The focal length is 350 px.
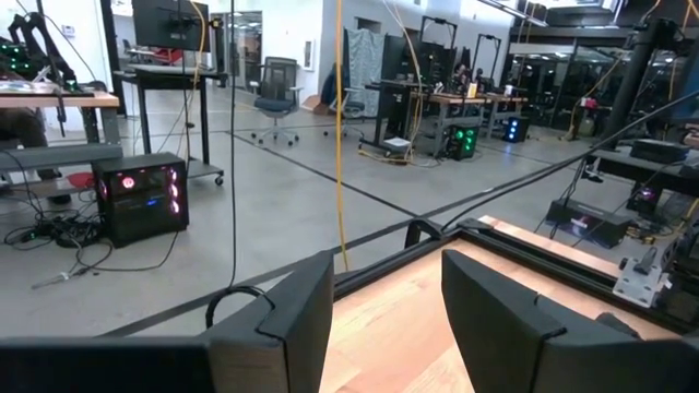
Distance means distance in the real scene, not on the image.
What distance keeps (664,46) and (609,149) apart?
1.034 feet

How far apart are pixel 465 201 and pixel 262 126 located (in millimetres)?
3275

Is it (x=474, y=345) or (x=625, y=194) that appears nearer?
(x=474, y=345)

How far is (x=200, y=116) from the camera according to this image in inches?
127.50

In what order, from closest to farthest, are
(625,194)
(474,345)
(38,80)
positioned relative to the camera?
1. (474,345)
2. (38,80)
3. (625,194)

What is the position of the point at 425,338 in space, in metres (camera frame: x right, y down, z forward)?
(0.096, 0.182, 0.462)

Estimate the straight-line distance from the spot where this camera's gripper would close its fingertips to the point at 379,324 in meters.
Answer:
0.400

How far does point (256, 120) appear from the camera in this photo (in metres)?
5.479

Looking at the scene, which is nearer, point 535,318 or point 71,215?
point 535,318

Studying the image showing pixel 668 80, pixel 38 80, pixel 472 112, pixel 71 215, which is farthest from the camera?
pixel 472 112

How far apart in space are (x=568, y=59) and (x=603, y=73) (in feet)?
1.752

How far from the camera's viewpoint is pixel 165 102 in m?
3.493

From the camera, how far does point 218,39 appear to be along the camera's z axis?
2.750 m

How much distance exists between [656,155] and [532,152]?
15.632 ft

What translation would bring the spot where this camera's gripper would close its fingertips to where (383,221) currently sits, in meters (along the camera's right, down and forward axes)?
(0.246, 0.153, 2.766)

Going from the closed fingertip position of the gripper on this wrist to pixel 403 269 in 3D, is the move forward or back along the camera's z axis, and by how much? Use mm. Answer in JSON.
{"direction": "forward", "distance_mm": 508}

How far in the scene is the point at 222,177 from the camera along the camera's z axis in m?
3.309

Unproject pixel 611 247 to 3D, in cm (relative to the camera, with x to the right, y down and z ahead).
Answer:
(202.4, 37.1, 273.7)

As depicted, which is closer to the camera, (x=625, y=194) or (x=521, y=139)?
(x=625, y=194)

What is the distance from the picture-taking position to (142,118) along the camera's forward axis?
2.869 meters

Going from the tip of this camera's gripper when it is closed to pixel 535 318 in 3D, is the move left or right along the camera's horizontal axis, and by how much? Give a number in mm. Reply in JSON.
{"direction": "right", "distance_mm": 23}

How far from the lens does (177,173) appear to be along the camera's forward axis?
229.4 cm

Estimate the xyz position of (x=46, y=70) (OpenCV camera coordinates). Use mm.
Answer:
(-1814, -768, 2075)

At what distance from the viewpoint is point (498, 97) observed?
5.298 m

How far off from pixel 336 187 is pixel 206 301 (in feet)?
6.292

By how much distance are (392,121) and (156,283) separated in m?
3.826

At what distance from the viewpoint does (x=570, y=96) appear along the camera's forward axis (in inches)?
211.98
